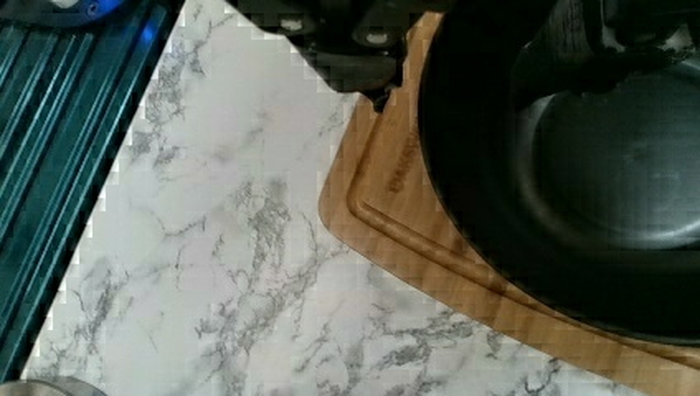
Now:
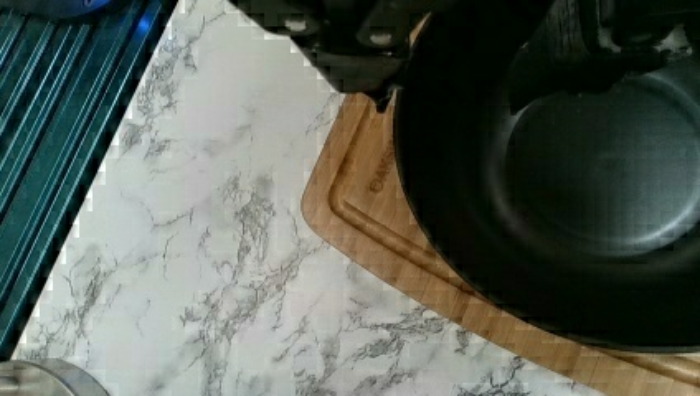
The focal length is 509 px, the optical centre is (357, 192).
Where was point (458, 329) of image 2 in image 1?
[488, 332]
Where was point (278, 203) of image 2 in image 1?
[292, 208]
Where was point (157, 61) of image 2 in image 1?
[164, 68]
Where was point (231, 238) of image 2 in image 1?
[246, 245]
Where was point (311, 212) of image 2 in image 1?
[328, 214]
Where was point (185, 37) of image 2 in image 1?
[191, 42]
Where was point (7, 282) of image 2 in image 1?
[15, 298]
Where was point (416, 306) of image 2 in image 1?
[443, 309]
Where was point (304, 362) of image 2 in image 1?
[327, 372]
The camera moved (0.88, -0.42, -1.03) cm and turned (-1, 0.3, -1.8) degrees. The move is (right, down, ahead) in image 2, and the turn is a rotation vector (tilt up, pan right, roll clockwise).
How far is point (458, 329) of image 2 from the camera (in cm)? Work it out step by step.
In image 1: (488, 332)
Lens distortion: small
Corrected for the turn = (488, 332) rotated by (1, -0.3, 1.8) degrees = (480, 326)
Disparity in x = 480 - 458 = 22 px
Pixels from centre = 480 - 357 = 123 px
Depth = (focal length × move right - pixels from centre × move ahead) / disparity = (509 × 0.88 - 123 × (-1.03)) / 22 = (447.92 - (-126.69)) / 22 = 574.61 / 22 = 26.1 cm
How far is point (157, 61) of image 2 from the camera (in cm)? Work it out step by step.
In image 1: (164, 68)
Lens distortion: small
Corrected for the turn = (164, 68) rotated by (1, -0.3, 1.8) degrees = (164, 52)
Disparity in y = 52 - 61 = -9 px, too small to triangulate
Estimated depth ≈ 38.6 cm
